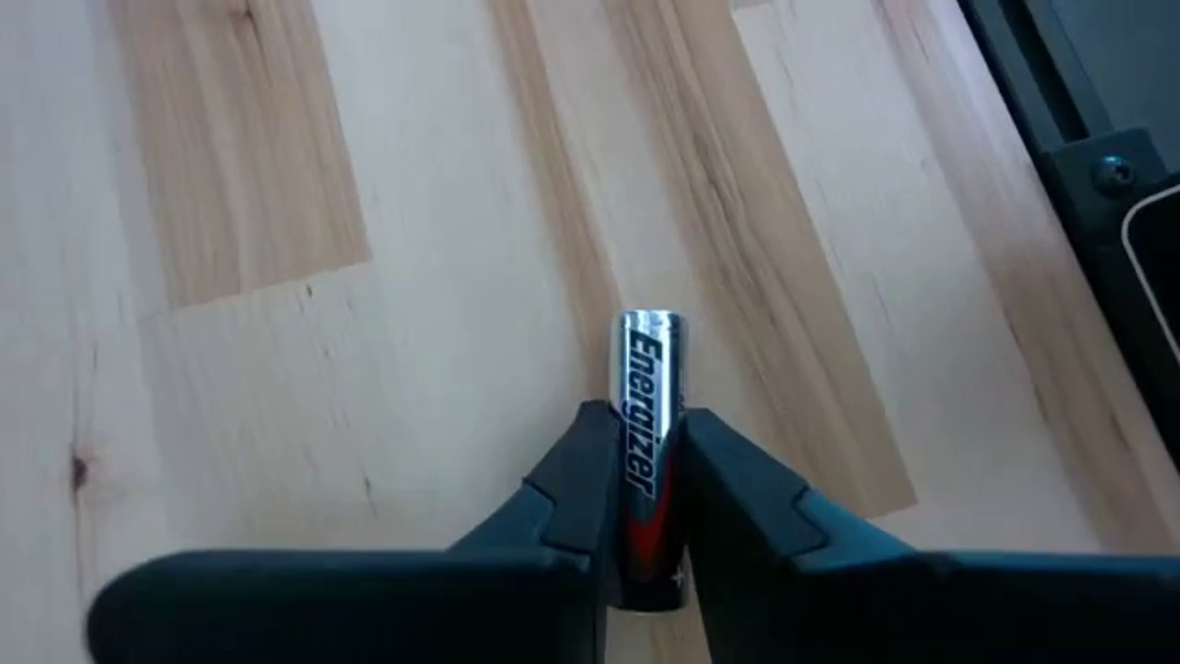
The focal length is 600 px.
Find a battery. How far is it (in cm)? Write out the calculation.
Position in the image: (649, 331)
Opposite edges: (648, 310), (648, 611)
Span in pixels = 611 − 310 = 301 px
Real span ≈ 4.2 cm
Distance from the camera = focal length × real span / span in pixels = 600 × 4.2 / 301 = 8.4 cm
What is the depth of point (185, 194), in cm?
9.4
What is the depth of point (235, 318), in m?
0.092
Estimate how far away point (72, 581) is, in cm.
8.5
